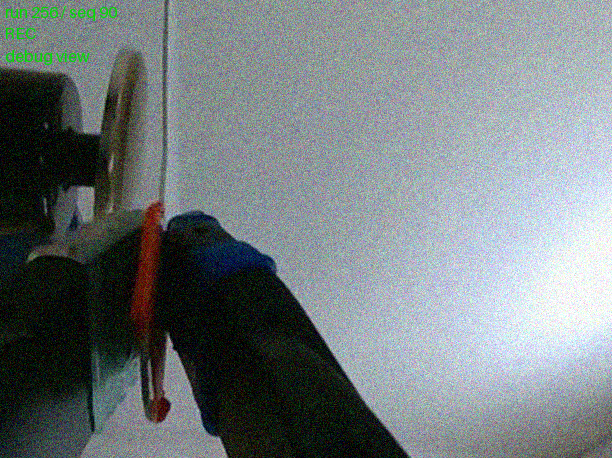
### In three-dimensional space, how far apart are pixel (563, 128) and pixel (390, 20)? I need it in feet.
~1.5 ft

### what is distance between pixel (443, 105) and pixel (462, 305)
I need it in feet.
~2.5 ft

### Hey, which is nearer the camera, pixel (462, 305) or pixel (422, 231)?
pixel (422, 231)

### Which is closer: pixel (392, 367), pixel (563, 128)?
pixel (563, 128)

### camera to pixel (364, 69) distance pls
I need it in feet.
~4.1 ft

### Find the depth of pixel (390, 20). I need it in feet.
~3.8 ft

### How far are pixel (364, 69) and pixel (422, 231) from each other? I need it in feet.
~1.7 ft

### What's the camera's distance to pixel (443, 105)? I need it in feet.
~4.3 ft

